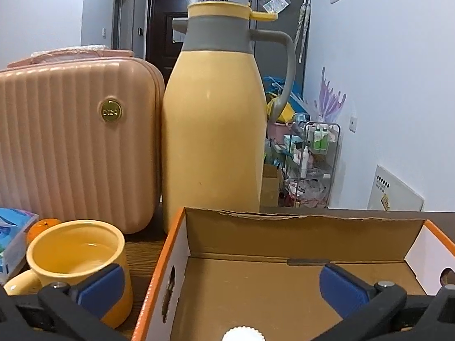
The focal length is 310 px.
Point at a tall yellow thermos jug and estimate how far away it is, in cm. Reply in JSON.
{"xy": [212, 122], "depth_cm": 34.5}
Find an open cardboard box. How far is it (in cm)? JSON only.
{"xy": [306, 237], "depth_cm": 36.1}
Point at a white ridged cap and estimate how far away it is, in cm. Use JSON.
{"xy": [243, 339], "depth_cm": 23.5}
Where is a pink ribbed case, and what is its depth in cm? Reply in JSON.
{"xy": [59, 143], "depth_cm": 33.6}
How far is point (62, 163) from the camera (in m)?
0.345
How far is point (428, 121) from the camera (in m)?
0.980
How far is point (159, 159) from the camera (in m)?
0.386
